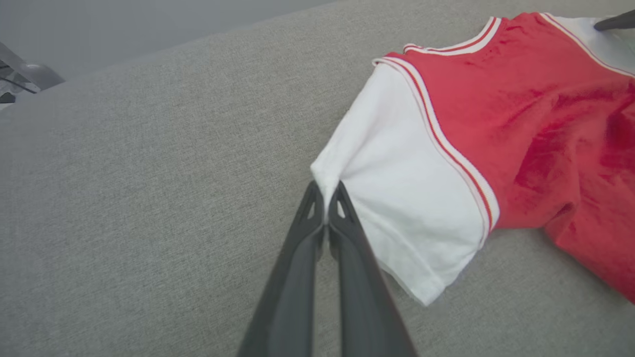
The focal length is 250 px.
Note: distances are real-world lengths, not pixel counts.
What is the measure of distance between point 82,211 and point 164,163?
0.222 feet

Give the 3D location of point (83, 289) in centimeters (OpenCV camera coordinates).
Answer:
(-15.9, 7.6, 16.0)

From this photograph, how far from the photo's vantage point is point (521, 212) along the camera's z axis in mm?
180

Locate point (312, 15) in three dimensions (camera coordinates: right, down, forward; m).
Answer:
(-0.006, -0.185, 0.271)

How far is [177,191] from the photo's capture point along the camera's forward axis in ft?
0.605

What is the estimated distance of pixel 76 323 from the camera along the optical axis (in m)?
0.153

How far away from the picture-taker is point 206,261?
168 mm

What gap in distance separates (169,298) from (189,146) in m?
0.112

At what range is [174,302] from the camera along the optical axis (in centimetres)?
15.9

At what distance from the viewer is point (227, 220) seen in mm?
178

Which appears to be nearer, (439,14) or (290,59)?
(290,59)

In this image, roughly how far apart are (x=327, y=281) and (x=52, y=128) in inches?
10.75

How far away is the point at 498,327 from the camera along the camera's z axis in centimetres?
16.5

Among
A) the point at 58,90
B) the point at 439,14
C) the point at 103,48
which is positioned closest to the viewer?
the point at 58,90

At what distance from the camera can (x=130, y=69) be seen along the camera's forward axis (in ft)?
0.775

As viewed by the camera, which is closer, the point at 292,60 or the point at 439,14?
the point at 292,60

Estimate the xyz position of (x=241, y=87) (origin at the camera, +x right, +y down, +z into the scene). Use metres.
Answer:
(-0.070, -0.084, 0.224)

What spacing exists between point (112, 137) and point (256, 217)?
0.146m

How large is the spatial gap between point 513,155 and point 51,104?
1.344 feet

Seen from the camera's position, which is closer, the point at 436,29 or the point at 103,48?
the point at 436,29

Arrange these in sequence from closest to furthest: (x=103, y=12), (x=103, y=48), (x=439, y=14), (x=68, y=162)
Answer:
1. (x=68, y=162)
2. (x=439, y=14)
3. (x=103, y=12)
4. (x=103, y=48)

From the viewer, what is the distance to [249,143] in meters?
0.201

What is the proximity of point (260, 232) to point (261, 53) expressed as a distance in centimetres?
18.0
